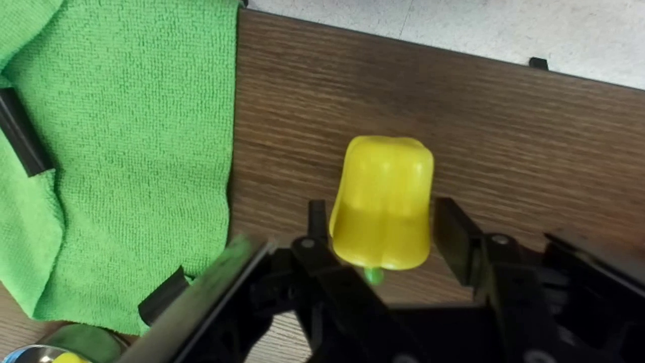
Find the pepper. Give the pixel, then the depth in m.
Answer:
(385,186), 0.159 m
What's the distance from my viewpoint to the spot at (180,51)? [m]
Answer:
0.198 m
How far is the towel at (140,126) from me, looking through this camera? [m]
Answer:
0.213 m
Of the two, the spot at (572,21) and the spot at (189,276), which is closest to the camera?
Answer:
the spot at (189,276)
